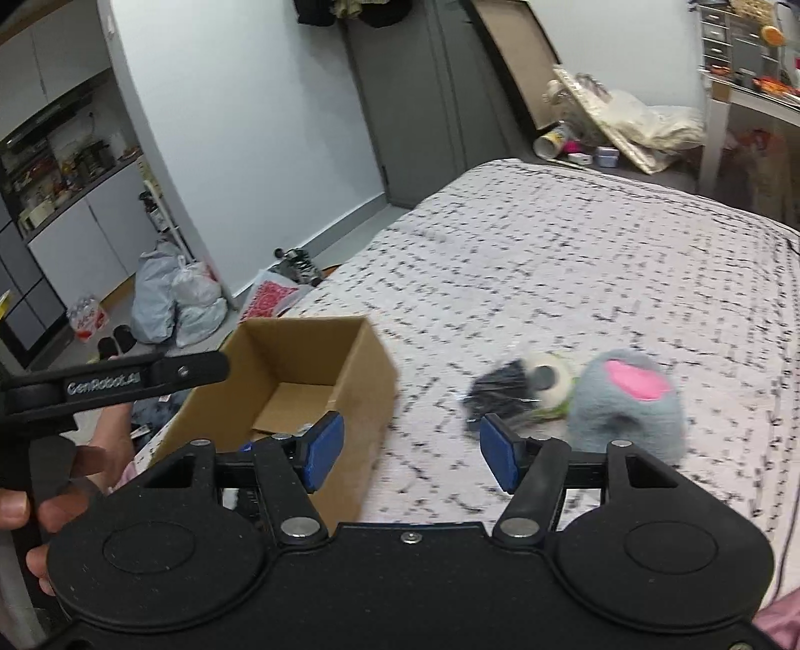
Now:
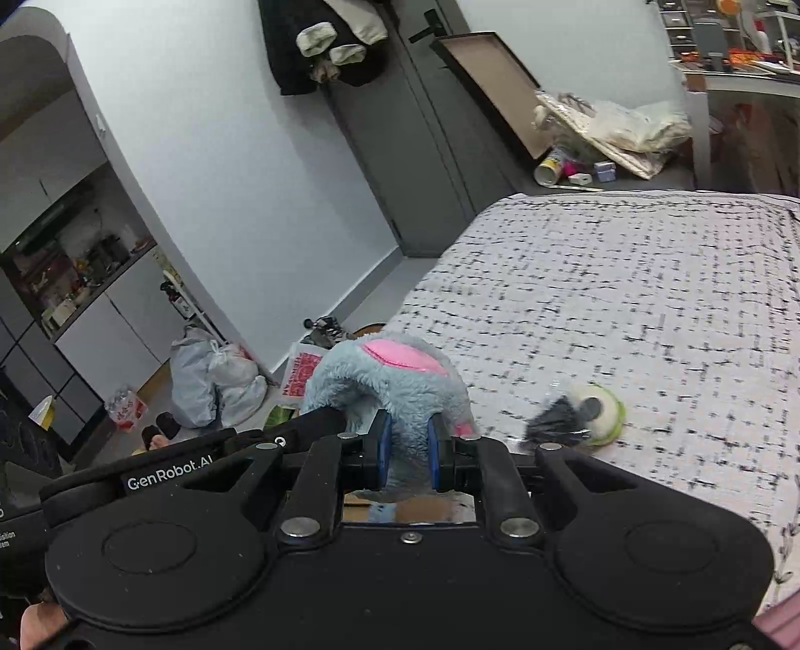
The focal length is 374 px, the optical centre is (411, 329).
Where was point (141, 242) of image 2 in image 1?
[129, 151]
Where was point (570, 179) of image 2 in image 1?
[570, 156]
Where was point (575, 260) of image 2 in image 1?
[557, 230]
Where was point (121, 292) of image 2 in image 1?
[100, 198]
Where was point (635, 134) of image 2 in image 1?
[646, 128]
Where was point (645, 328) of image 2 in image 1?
[617, 310]
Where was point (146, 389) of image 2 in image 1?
[110, 299]
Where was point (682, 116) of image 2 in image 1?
[698, 123]
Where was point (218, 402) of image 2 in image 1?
[176, 319]
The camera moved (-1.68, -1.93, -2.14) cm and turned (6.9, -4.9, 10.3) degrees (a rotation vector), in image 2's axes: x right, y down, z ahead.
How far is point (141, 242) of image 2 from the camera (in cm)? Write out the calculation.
Match in image 1: (129, 151)
Lens distortion: too large to triangulate
Depth by eye: about 193.8 cm
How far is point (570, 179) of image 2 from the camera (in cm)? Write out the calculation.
Match in image 1: (570, 156)
Lens distortion: too large to triangulate
Depth by eye: about 80.7 cm
